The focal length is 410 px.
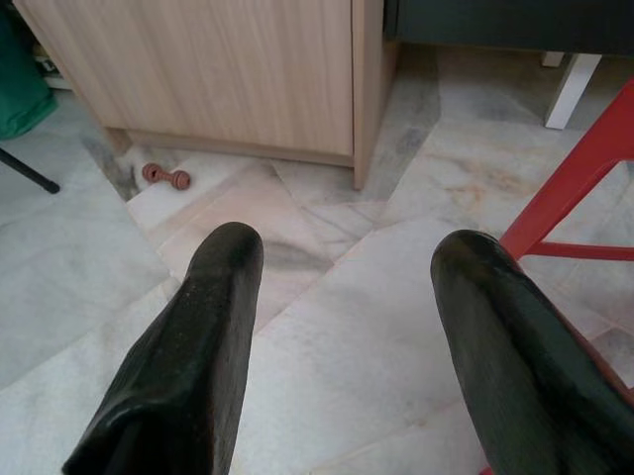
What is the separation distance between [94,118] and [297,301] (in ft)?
1.897

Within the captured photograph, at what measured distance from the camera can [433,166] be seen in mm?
811

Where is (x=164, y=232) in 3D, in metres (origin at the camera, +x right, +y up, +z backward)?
(-0.297, 0.013, -0.764)

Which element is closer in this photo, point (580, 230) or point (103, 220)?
point (580, 230)

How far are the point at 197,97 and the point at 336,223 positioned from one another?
1.096 ft

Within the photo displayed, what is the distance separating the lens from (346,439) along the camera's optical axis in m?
0.539

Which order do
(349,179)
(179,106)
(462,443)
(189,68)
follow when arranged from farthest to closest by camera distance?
1. (349,179)
2. (179,106)
3. (189,68)
4. (462,443)

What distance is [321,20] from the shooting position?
20.73 inches

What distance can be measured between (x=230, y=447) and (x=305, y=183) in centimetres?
75.1

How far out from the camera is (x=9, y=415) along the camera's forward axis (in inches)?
23.37

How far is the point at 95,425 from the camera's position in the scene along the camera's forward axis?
5.6 centimetres

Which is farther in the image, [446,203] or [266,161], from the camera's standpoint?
[266,161]

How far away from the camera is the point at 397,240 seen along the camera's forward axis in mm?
714

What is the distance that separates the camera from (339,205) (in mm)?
772

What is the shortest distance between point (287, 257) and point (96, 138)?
1.956ft

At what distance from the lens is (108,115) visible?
2.625 feet

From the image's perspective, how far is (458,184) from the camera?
0.780 m

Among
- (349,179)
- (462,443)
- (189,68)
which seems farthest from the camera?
(349,179)

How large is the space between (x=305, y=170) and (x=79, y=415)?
57.3cm

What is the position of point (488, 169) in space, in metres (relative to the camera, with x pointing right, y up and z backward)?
(0.342, 0.139, -0.798)

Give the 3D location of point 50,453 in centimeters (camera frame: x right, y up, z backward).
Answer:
(-37.9, -30.4, -55.9)

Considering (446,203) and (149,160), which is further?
(149,160)

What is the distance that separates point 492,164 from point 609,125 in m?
0.502
